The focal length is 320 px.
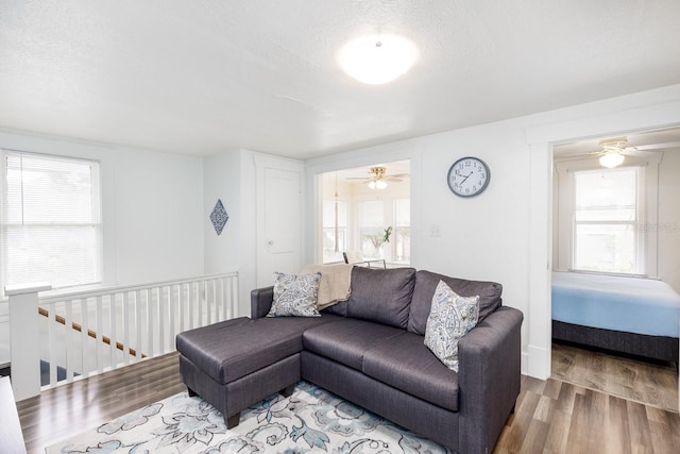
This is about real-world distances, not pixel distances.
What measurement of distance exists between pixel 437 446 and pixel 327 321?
1.22 meters

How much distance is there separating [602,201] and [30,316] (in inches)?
262

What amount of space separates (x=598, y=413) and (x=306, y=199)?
3.88m

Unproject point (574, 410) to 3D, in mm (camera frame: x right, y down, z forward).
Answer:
(1677, 1316, 2307)

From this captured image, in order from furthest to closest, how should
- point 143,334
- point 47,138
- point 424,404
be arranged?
point 143,334, point 47,138, point 424,404

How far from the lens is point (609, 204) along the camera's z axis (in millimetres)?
4613

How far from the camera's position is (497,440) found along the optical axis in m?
1.98

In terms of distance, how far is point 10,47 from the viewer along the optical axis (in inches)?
67.4

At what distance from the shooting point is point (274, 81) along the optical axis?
7.09 ft

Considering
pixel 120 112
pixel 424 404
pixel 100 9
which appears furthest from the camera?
pixel 120 112

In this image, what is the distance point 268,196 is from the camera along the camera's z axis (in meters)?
4.41

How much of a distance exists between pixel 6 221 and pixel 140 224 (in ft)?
3.90

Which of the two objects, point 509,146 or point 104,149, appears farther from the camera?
point 104,149

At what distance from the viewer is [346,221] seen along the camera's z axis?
7.51 m

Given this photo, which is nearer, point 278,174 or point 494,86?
point 494,86

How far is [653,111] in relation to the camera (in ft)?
7.61

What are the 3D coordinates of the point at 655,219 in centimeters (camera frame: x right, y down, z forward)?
(416, -10, 425)

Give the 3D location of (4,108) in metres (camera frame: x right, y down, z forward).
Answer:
(-2.75, -0.97, 2.64)

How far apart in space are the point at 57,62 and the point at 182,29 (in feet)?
3.02

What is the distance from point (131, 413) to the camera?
90.4 inches

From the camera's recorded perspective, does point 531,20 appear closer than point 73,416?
Yes

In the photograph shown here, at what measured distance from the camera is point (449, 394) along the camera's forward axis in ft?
5.74

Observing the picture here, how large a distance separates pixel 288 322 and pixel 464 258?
6.11 ft
